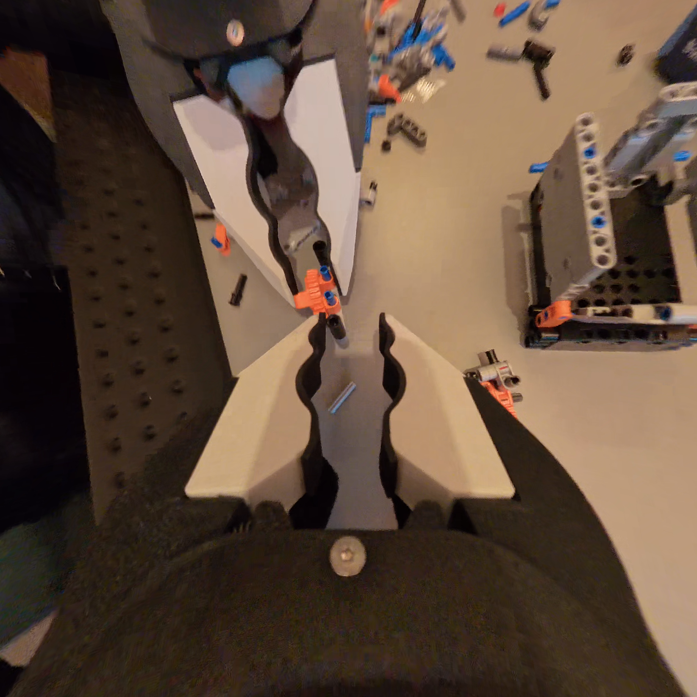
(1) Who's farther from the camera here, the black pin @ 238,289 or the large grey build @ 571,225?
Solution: The more distant is the black pin.
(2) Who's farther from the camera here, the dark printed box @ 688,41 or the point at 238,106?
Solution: The more distant is the dark printed box @ 688,41.
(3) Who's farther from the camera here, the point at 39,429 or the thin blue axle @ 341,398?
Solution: The more distant is the point at 39,429.
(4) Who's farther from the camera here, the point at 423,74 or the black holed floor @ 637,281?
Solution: The more distant is the point at 423,74.
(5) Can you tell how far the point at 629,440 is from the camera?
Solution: 16.1 cm.
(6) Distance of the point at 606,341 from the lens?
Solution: It's 15.2 cm away.
